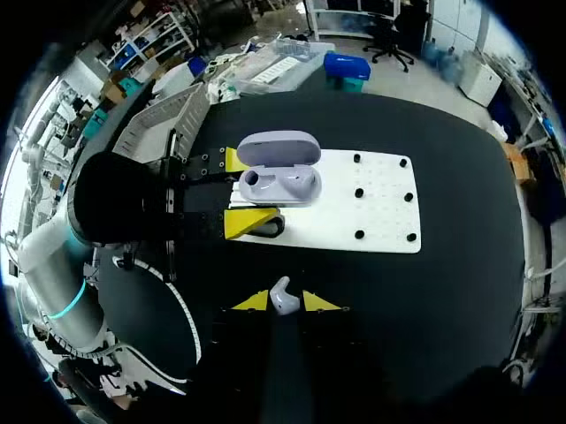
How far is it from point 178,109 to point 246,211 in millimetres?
530

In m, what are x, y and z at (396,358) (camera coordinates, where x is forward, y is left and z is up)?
(0.188, -0.165, -0.206)

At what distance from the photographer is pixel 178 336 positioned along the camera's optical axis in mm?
258

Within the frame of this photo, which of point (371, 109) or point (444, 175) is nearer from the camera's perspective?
point (444, 175)

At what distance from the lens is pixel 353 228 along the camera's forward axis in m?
0.247

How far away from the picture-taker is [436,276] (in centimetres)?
20.8

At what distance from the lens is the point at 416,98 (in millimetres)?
1159

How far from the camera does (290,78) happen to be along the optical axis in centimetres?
45.0

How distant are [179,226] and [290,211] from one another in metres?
0.170

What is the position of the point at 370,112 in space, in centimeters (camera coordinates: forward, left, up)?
(30.3, -16.8, 22.1)

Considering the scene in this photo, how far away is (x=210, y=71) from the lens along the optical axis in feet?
2.632

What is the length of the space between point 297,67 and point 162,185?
72.9 cm

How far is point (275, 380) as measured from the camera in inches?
8.34

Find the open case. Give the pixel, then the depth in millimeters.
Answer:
[281,185], 104 millimeters

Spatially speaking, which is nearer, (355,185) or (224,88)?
(355,185)

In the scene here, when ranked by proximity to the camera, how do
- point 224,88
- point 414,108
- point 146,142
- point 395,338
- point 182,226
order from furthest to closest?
point 224,88, point 146,142, point 414,108, point 395,338, point 182,226

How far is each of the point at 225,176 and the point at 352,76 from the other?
4.283ft

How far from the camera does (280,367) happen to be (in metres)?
0.218
